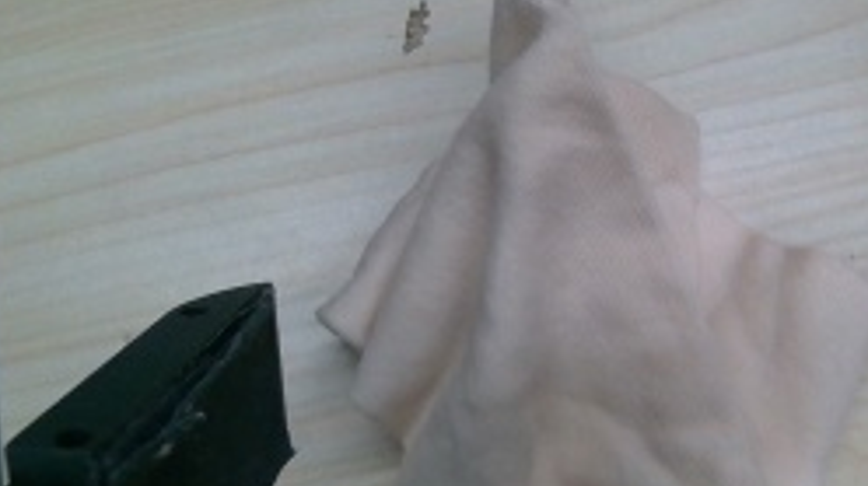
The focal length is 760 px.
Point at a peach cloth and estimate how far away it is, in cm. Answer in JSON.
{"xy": [614, 389], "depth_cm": 14.1}
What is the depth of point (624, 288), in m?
0.140
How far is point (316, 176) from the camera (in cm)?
18.3
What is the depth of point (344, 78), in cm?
19.1
